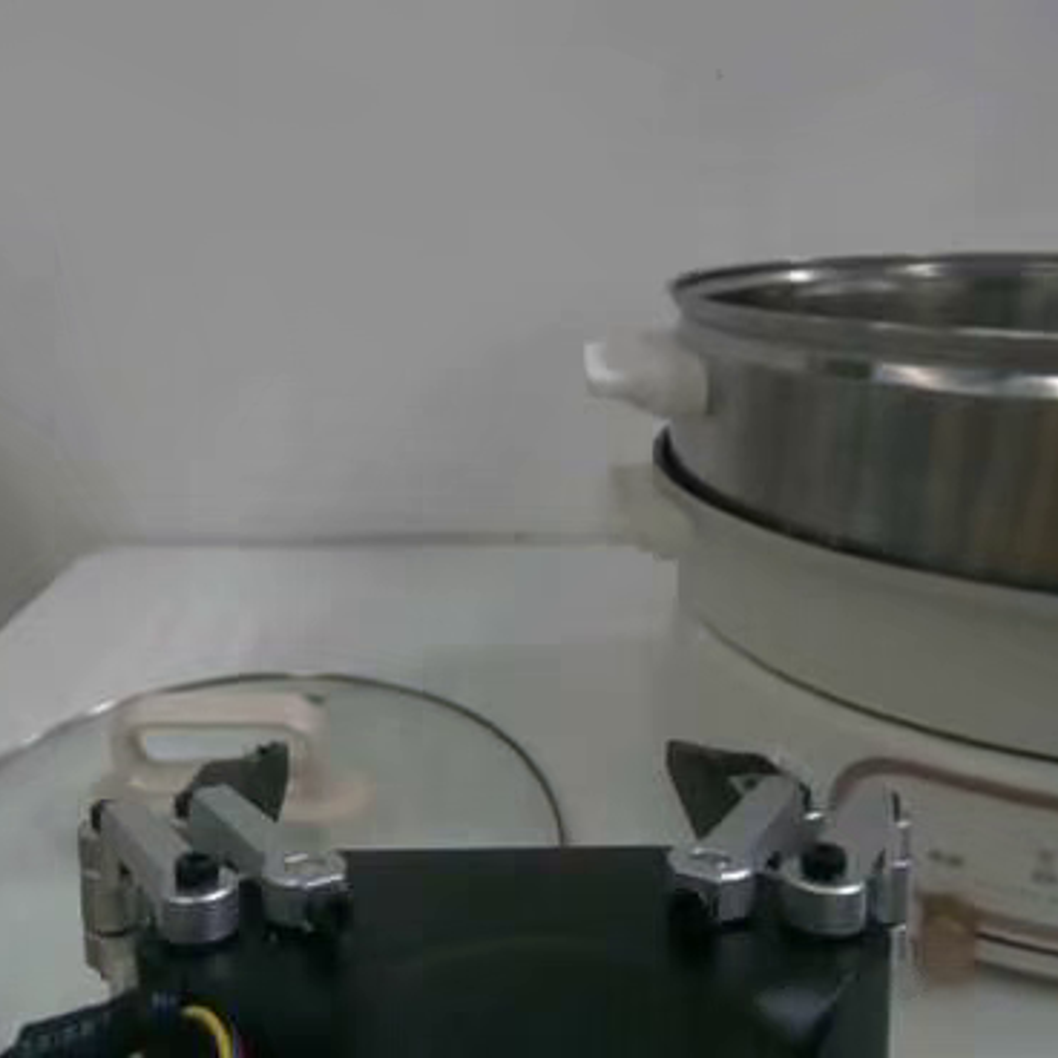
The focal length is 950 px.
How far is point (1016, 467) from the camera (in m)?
0.27
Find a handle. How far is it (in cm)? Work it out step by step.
Pixel: (642, 369)
Edges: (587, 375), (705, 375)
Size in the image = 705 - 587 = 118 px
Physical size ~ 4.4 cm
Distance from the camera = focal length * physical size / size in the image = 950 * 4.4 / 118 = 35.4 cm
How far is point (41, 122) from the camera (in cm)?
64.5
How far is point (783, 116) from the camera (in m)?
0.62
